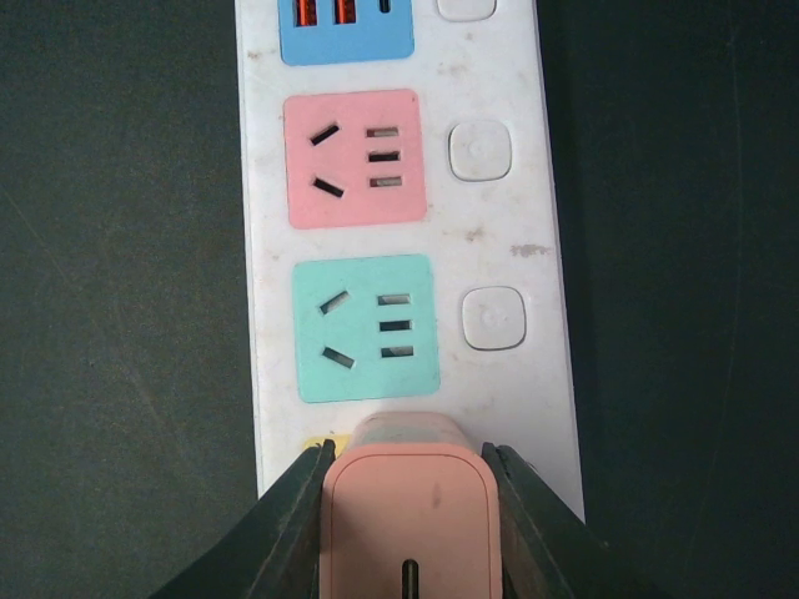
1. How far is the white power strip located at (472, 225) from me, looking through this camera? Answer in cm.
Close to 12.1 cm.
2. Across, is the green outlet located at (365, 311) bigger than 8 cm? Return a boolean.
False
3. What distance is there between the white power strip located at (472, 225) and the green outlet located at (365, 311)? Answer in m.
Approximately 0.034 m.
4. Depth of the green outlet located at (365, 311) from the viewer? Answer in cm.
The green outlet located at (365, 311) sits about 11.9 cm away.
